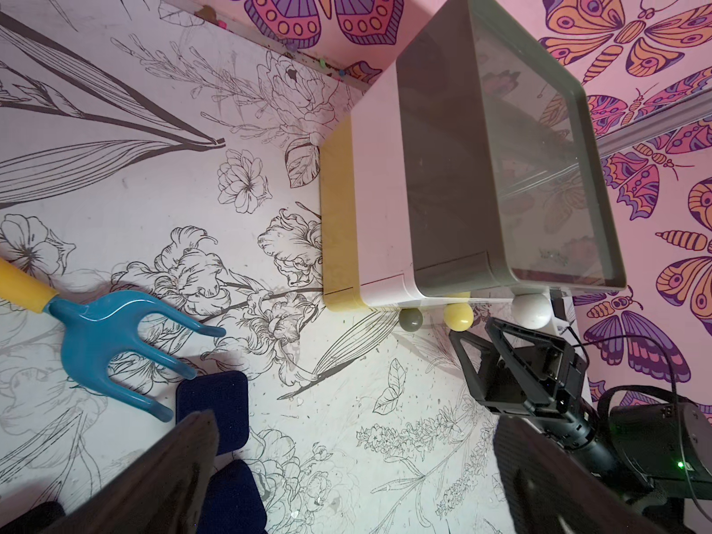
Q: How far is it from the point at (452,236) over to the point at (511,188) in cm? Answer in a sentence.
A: The point at (511,188) lies at a distance from the point at (452,236) of about 5 cm.
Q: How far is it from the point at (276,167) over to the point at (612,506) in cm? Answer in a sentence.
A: The point at (612,506) lies at a distance from the point at (276,167) of about 35 cm.
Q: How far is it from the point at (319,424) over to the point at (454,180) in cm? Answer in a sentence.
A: The point at (454,180) lies at a distance from the point at (319,424) of about 26 cm.
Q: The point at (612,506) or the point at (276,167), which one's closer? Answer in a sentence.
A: In this photo, of the point at (276,167) and the point at (612,506), the one closer to the camera is the point at (612,506).
